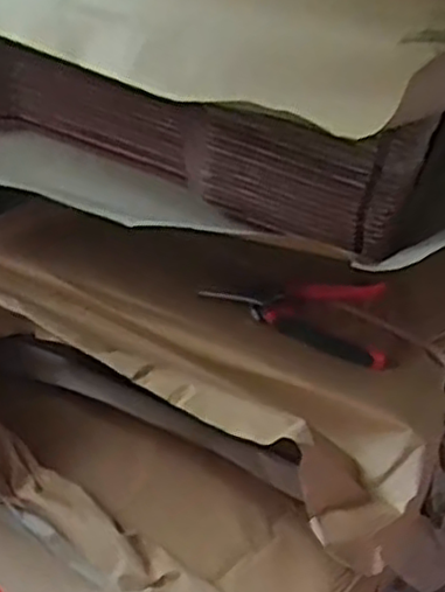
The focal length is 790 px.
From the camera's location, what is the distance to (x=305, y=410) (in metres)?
0.670

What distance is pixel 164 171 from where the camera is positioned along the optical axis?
65.4cm

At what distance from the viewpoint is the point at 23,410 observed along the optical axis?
83.3 cm

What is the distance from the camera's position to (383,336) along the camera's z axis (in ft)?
2.336

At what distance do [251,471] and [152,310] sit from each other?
176 mm

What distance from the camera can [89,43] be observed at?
1.813ft

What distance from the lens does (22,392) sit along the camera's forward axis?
849 millimetres

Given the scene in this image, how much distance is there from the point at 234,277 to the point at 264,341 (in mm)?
68

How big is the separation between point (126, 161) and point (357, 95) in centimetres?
26.0

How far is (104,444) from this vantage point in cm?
77.7

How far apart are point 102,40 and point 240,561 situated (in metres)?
0.423

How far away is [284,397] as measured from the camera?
67.7cm

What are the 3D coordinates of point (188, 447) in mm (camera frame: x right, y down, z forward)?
(-33, 149, 756)

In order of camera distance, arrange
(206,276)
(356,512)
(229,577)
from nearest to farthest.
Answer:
1. (356,512)
2. (229,577)
3. (206,276)

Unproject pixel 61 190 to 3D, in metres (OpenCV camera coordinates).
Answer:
(-0.127, -0.079, 0.653)

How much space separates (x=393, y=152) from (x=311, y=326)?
0.224 metres

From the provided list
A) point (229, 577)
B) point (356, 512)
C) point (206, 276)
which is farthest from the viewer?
point (206, 276)

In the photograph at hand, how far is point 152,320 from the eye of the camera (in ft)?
2.419

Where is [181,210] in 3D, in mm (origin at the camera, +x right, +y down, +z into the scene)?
(-31, -63, 640)

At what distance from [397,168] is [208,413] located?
0.768 feet

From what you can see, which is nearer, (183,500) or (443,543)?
(443,543)

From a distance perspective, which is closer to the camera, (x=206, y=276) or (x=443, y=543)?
(x=443, y=543)
